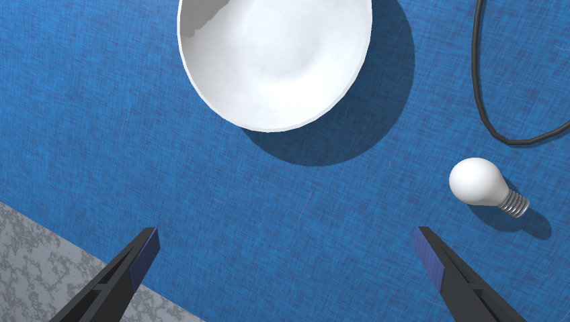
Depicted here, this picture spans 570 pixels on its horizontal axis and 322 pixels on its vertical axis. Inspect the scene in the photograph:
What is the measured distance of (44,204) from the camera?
1.638 ft

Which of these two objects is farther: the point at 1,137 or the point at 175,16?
the point at 1,137

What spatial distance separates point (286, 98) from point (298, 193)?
9.3 cm

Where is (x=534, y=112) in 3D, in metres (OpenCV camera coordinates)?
(0.189, -0.037, 0.281)

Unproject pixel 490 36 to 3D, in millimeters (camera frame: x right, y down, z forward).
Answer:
(156, -95, 282)

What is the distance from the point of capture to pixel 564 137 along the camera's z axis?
27.8cm

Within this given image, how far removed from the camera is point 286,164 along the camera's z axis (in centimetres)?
36.2

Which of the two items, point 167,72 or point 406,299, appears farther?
point 167,72

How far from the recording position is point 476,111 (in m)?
0.295

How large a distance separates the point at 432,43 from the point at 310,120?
115 mm

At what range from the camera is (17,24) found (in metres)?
0.453

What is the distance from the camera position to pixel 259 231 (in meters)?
0.387

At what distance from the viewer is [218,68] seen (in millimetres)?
351

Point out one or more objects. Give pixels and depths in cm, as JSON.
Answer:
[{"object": "bulb", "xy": [484, 186], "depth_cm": 27.0}, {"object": "bowl", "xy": [273, 57], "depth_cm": 34.2}]

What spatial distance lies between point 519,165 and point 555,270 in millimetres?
90

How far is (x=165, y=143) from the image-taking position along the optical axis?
0.409 meters

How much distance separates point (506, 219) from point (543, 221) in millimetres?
25

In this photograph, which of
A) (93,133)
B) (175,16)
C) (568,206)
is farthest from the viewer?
(93,133)
